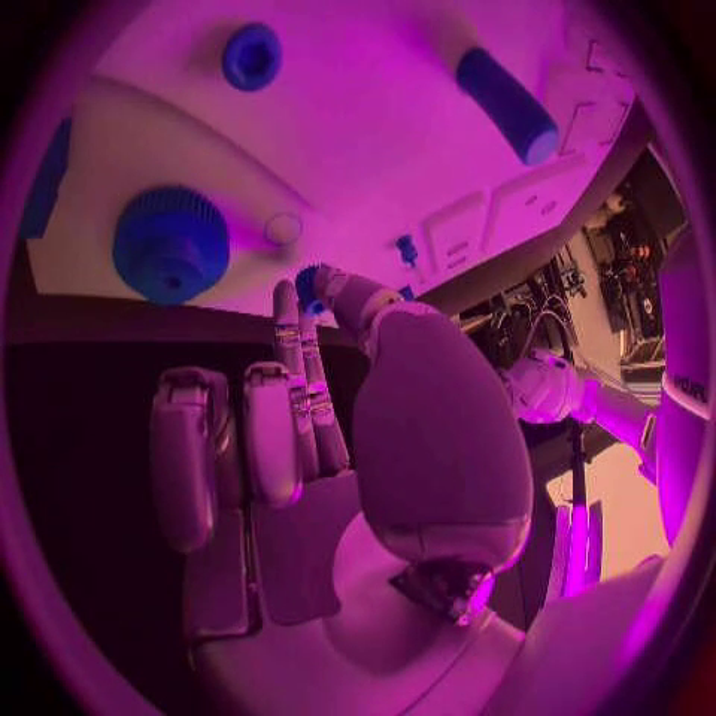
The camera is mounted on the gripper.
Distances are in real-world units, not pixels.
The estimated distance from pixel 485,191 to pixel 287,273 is 6.7 in.
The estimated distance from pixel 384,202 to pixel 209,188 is 3.9 in.
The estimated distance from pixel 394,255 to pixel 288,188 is 4.7 in.
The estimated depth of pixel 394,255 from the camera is 7.1 in.
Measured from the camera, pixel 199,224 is 2.6 in away.
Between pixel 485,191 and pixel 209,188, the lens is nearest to pixel 209,188.
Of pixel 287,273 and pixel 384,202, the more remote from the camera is pixel 287,273.
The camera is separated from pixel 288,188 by 3.3 in.
